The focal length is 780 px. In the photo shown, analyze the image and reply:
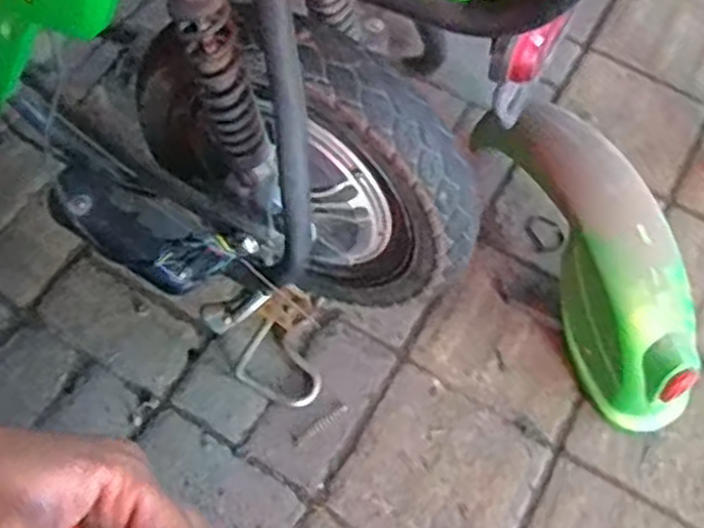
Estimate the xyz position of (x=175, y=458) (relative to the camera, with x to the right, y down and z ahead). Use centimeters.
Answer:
(-19.0, 20.9, 83.6)

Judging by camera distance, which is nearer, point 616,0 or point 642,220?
point 642,220

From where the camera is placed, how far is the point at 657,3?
1294mm

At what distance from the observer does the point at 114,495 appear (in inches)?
10.12

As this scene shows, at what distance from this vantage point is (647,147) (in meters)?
1.100

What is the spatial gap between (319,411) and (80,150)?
38.9cm

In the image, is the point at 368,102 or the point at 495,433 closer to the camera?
the point at 368,102

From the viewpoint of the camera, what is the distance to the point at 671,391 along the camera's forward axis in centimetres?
85.5

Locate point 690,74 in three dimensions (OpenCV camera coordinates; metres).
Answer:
(0.499, -0.281, 1.188)

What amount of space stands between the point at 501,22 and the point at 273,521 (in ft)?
1.932

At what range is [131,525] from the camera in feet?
0.839

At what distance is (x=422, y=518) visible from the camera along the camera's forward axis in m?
0.841

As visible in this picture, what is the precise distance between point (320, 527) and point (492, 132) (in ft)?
1.692

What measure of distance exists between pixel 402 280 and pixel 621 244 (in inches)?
9.17

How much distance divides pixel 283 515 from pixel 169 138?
40.4cm

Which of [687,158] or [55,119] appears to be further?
[687,158]

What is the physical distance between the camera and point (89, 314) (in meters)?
0.903

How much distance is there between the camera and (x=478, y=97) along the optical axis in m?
1.105

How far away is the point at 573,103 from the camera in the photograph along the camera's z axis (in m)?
1.137

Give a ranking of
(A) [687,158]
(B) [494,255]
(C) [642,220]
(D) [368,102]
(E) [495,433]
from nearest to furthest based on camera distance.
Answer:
(D) [368,102], (C) [642,220], (E) [495,433], (B) [494,255], (A) [687,158]

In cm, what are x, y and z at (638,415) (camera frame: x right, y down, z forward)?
(31.7, 16.8, 89.9)

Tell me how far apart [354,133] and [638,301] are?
0.376m

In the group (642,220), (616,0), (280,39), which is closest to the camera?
(280,39)
